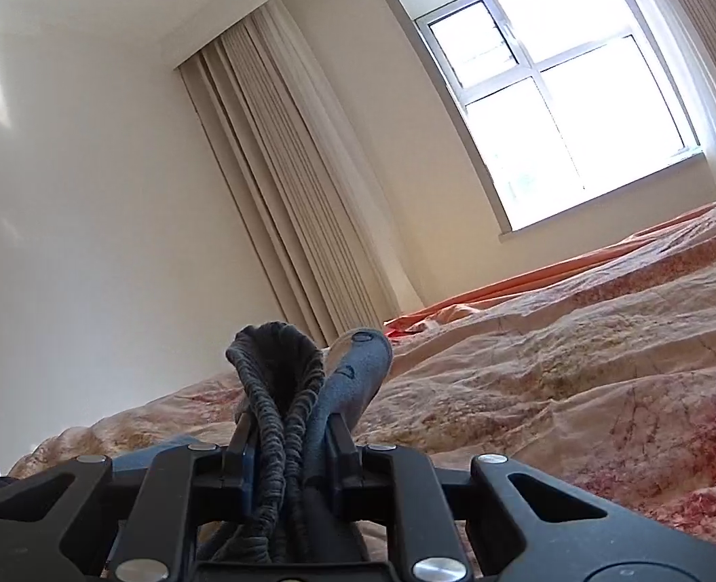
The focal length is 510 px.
Depth to the point at [356, 61], please. Roughly is fine. Tell me briefly.
Seen from the camera, the point at [356, 61] lies at a depth of 2.7 m.
Depth to the point at [413, 246], please. Roughly is fine. Tell me briefly.
Seen from the camera, the point at [413, 246] lies at a depth of 2.8 m.
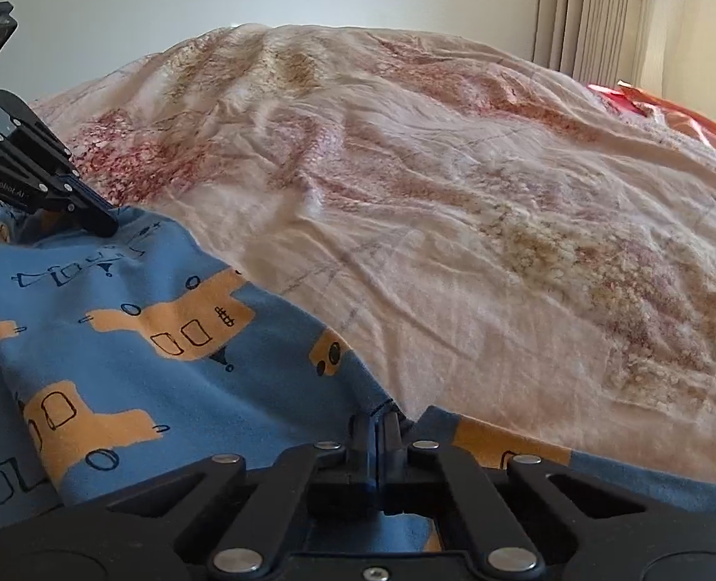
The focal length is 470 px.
Depth to the point at [32, 119], please. Roughly is fine. Tell me briefly.
Seen from the camera, the point at [32, 119] lies at a depth of 0.3 m.
Depth to the point at [537, 55], please. Roughly is fine. Tell me briefly.
Seen from the camera, the point at [537, 55] lies at a depth of 2.3 m.
